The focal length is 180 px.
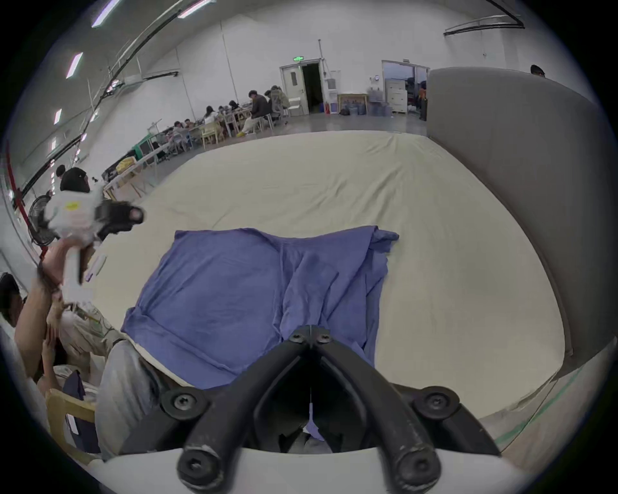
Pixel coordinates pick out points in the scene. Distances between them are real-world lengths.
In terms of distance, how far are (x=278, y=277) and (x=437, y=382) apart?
319 mm

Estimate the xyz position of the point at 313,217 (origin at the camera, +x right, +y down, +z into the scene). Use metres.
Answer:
(0.012, -0.074, 0.449)

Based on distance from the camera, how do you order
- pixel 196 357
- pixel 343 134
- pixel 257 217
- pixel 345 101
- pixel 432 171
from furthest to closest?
1. pixel 345 101
2. pixel 343 134
3. pixel 432 171
4. pixel 257 217
5. pixel 196 357

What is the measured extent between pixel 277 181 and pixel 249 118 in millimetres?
4686

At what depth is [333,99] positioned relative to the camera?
4877 mm

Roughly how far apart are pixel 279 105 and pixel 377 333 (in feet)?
18.691

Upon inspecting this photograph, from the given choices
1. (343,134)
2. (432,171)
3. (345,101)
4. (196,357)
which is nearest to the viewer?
(196,357)

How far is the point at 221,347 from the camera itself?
24.7 cm

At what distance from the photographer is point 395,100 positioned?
4.771 meters

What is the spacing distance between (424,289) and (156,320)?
54.0cm

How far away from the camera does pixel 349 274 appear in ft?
1.006

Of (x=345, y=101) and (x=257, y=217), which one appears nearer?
(x=257, y=217)

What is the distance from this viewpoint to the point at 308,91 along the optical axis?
5179 millimetres

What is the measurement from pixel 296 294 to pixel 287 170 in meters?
0.557

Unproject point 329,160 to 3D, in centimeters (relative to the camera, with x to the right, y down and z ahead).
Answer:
(8.4, -35.9, 70.5)

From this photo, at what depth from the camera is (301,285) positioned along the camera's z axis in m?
0.302

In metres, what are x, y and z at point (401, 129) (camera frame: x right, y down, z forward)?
(2.227, -2.843, 3.441)

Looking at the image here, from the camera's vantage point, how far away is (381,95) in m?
4.316

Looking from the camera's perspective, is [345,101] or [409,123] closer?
[409,123]

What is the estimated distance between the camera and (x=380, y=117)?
14.641ft

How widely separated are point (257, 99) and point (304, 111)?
2652 millimetres

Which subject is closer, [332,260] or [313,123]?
[332,260]

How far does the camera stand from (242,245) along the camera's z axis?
15.97 inches
